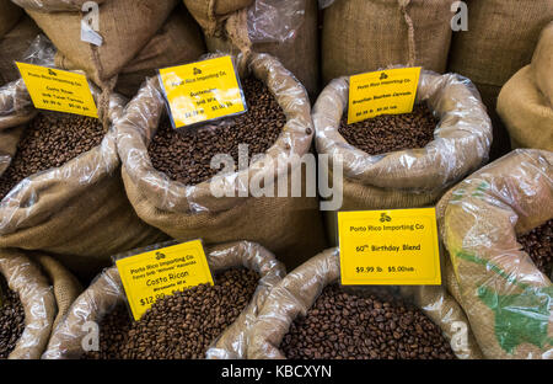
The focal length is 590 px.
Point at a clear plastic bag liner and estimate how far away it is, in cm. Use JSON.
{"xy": [116, 296], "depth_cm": 103.2}
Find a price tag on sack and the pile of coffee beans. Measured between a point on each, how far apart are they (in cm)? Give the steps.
Price tag on sack: at (390, 248), depth ≈ 93.0 cm
Pile of coffee beans: at (177, 321), depth ≈ 99.2 cm
Difference in the image plane ≈ 37.2 cm
Depth difference = 99.2 − 93.0 = 6.2 cm
Straight-line distance = √(difference in the image plane² + depth difference²) = √(37.2² + 6.2²) = 37.7 cm
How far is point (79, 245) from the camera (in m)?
1.155
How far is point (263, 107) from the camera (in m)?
1.105
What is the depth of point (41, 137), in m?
1.190
